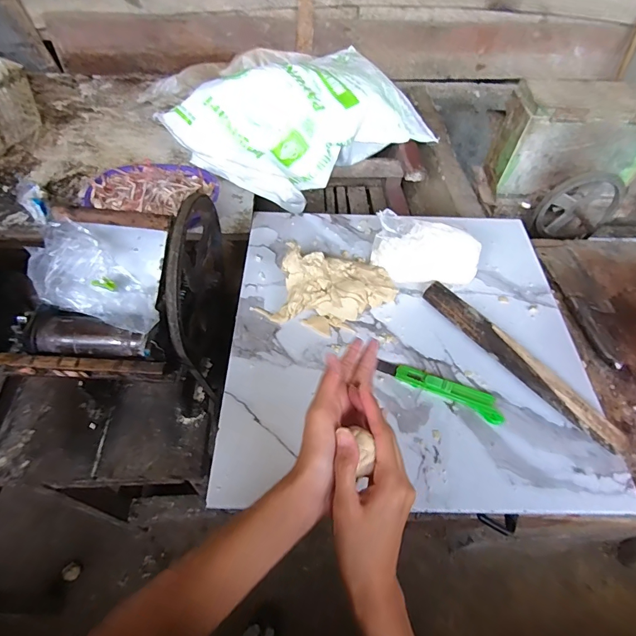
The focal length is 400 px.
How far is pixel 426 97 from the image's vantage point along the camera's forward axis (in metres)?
1.45

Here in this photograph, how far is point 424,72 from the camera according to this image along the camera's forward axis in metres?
1.54

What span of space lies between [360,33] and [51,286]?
1.38 metres

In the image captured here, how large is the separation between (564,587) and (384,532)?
126.8 centimetres

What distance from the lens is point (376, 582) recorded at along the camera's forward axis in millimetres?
287

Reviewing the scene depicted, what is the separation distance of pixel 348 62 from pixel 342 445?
48.80 inches

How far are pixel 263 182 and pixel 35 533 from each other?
1.16 m

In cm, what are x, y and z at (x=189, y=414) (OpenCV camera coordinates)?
(-22.9, 17.2, 72.8)

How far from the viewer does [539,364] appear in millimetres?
535

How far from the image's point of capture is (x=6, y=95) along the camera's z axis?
107.0 centimetres

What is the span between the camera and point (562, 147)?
94.2 cm

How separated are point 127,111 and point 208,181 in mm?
502

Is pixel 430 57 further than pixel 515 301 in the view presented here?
Yes

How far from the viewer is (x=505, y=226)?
2.405 ft

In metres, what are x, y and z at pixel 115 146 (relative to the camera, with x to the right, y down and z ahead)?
(-0.595, -0.505, 1.183)

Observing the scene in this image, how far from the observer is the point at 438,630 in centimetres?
110.6

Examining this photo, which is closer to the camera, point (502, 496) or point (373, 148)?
point (502, 496)

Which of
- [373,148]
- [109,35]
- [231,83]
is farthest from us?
[109,35]

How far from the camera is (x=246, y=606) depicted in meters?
1.00

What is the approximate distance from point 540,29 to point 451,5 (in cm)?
36.8

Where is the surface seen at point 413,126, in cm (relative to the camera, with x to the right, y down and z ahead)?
(28.0, -56.0, 116.1)

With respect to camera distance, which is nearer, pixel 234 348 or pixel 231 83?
pixel 234 348

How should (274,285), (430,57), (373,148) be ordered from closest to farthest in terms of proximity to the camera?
(274,285) < (373,148) < (430,57)
